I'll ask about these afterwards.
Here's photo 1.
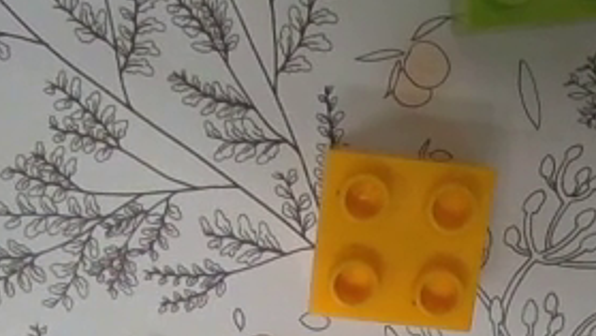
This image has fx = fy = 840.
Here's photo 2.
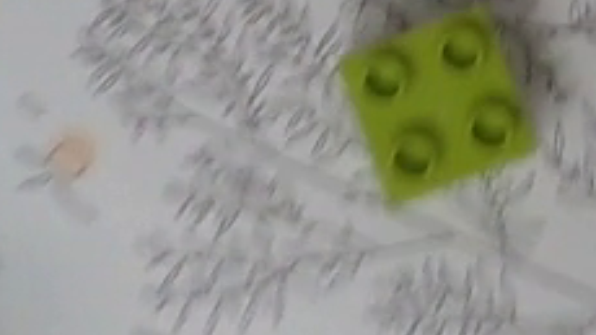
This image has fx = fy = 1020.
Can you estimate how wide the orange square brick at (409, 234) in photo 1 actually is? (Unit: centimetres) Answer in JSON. {"value_cm": 3.2}
